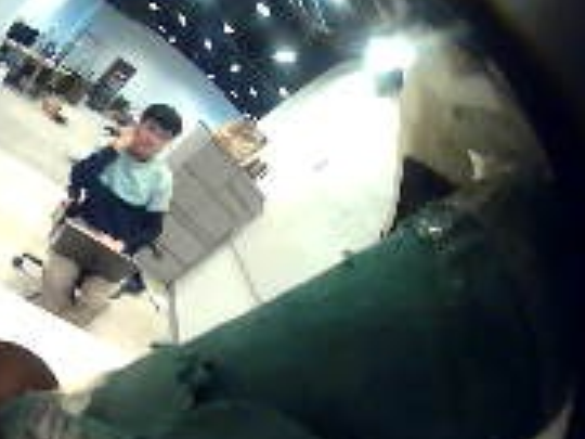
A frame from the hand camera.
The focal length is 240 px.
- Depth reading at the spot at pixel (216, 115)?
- 18.5 feet
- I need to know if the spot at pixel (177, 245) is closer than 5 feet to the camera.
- No
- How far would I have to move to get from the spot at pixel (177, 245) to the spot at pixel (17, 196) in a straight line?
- 5.0 feet
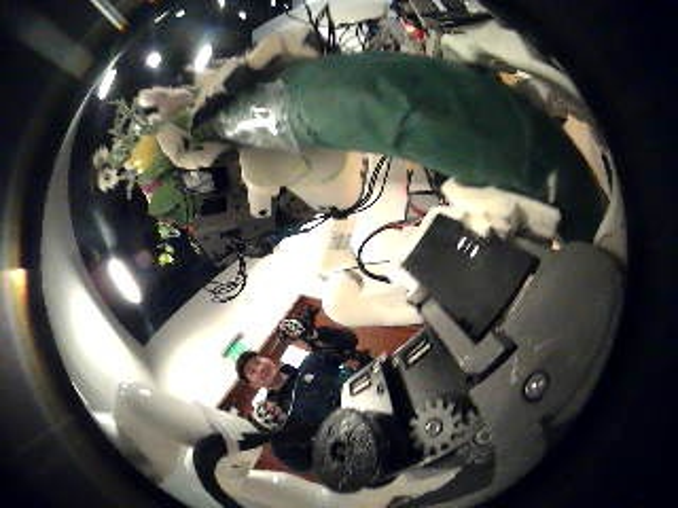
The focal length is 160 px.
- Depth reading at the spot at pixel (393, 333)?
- 4.7 feet
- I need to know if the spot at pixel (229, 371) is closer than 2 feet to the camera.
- No
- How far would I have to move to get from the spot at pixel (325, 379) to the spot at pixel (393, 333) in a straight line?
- 3.1 feet
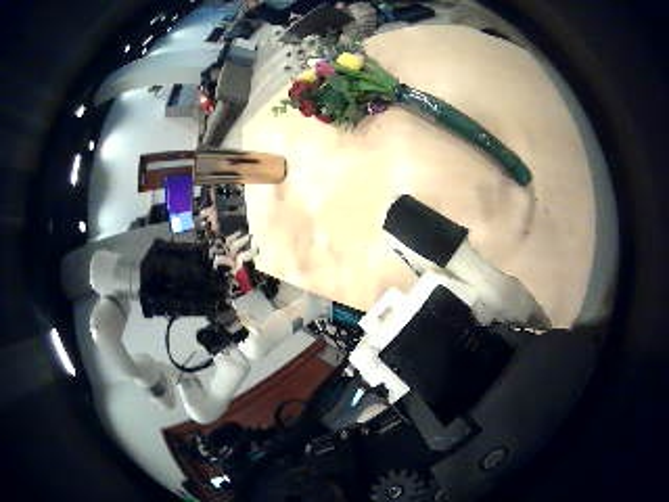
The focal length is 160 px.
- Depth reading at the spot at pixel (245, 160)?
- 1.2 feet
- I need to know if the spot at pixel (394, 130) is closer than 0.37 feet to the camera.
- No
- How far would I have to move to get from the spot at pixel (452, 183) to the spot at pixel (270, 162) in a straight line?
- 1.5 feet
